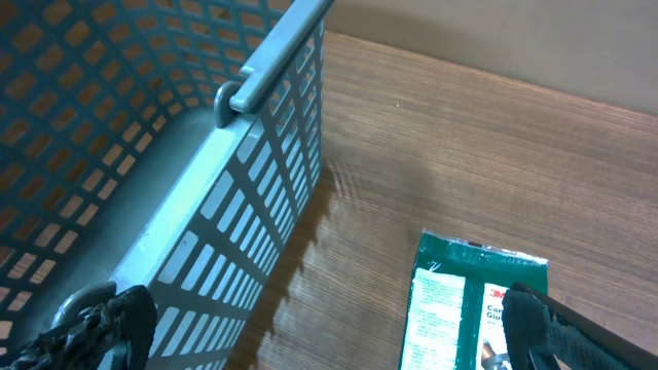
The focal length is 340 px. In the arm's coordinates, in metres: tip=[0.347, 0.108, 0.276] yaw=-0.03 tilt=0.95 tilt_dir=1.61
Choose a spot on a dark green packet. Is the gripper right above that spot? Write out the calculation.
Dark green packet: at (467, 271)
Spot straight below the gripper: (355, 347)
Offset right in the image: about 0.126 m
Offset up in the image: about 0.075 m
Image right, in the arm's axes = (cos(yaw), sin(yaw)) = (cos(-0.03), sin(-0.03)) = (1.000, -0.030)
Image up, in the arm's axes = (-sin(yaw), cos(yaw)) = (0.030, 1.000)
Move = offset right * image right + offset up * image up = 0.126 * (1.000, -0.030) + 0.075 * (0.030, 1.000) = (0.128, 0.071) m
Target = tip + move = (0.347, 0.108) + (0.128, 0.071) = (0.475, 0.179) m
Length of the move = sqrt(0.128^2 + 0.071^2) = 0.146 m
Lined up (within 0.02 m)? 0.146 >= 0.02, so no
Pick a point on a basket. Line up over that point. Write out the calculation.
Basket: at (160, 103)
Spot straight below the gripper: (355, 347)
Offset right in the image: about -0.247 m
Offset up in the image: about 0.286 m
Image right, in the arm's axes = (cos(yaw), sin(yaw)) = (cos(-0.03), sin(-0.03)) = (1.000, -0.030)
Image up, in the arm's axes = (-sin(yaw), cos(yaw)) = (0.030, 1.000)
Move = offset right * image right + offset up * image up = -0.247 * (1.000, -0.030) + 0.286 * (0.030, 1.000) = (-0.238, 0.293) m
Target = tip + move = (0.347, 0.108) + (-0.238, 0.293) = (0.109, 0.401) m
Length of the move = sqrt((-0.238)^2 + 0.293^2) = 0.377 m
Lined up to begin with (within 0.02 m)? 0.377 >= 0.02, so no
